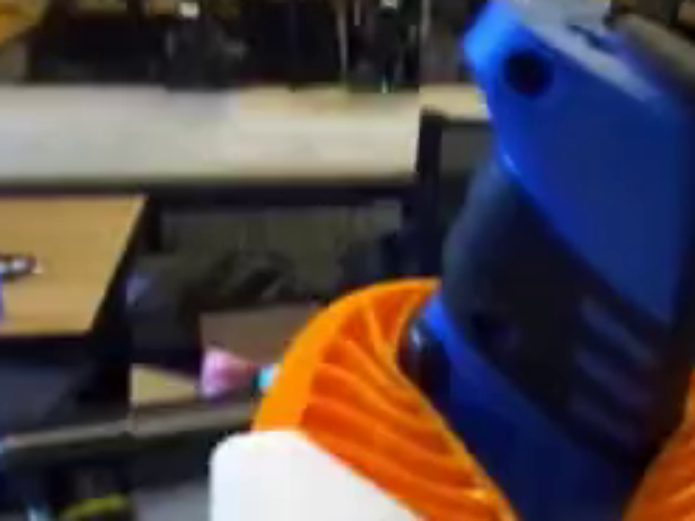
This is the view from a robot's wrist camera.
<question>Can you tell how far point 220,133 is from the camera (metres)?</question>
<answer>2.67 metres</answer>
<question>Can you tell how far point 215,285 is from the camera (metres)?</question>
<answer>2.62 metres</answer>
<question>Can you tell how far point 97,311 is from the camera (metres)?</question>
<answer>1.55 metres</answer>
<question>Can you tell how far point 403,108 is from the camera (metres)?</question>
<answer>2.95 metres</answer>
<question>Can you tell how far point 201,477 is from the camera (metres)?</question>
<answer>0.30 metres</answer>
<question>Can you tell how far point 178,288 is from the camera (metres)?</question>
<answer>2.56 metres</answer>
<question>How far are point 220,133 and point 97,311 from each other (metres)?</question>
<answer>1.18 metres</answer>
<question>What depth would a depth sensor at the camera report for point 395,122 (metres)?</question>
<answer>2.80 metres</answer>
